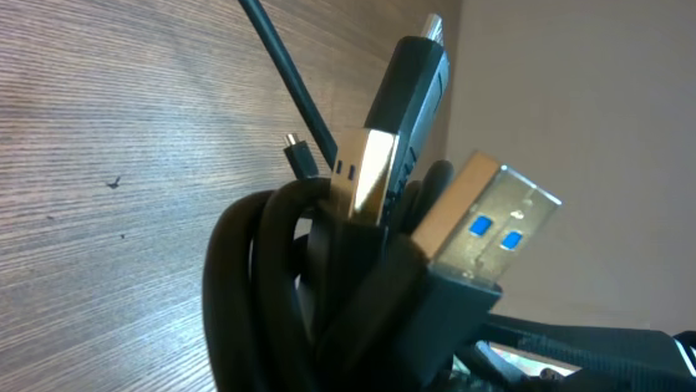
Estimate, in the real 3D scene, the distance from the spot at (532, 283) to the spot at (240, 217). 83.8 cm.
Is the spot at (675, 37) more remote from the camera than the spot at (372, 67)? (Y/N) Y.
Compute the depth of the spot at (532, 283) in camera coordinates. 81.2 cm.
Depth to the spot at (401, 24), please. 56.5 cm.
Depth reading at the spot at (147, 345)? 27.7 cm.
